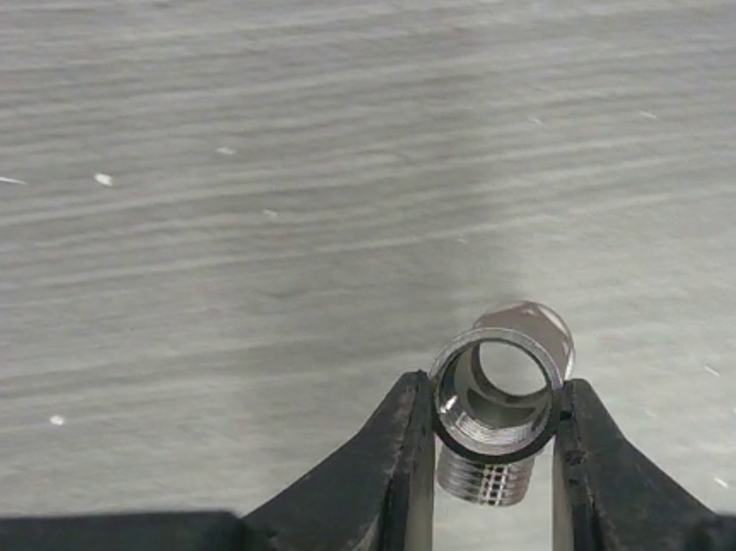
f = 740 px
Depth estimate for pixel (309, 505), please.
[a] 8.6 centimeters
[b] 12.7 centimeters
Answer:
[a]
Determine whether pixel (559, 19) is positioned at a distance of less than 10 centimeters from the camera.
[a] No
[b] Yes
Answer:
[a]
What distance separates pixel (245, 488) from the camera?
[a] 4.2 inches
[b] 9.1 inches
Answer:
[b]
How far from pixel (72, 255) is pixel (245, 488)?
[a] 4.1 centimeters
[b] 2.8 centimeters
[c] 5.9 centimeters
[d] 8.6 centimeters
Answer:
[d]
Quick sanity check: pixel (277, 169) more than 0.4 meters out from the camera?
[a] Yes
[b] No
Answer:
[b]
